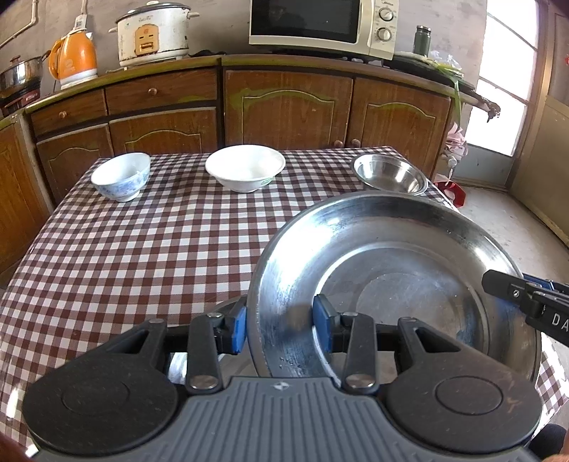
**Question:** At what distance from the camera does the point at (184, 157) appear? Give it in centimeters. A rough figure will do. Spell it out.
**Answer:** Sixty-three centimetres

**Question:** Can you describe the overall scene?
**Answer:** This is a kitchen with a table covered by a checkered cloth, with bowls and shiny metal dishware on it. Black gripper parts with blue accents reach in from the bottom and right edges. Behind the table are wooden cabinets with appliances on the counter, and there is a bright window on the right.

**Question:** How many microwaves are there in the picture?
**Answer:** There is one microwave.

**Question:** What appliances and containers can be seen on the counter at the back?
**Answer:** An orange kettle, a white cooker, a microwave, a metal pot and a dark canister.

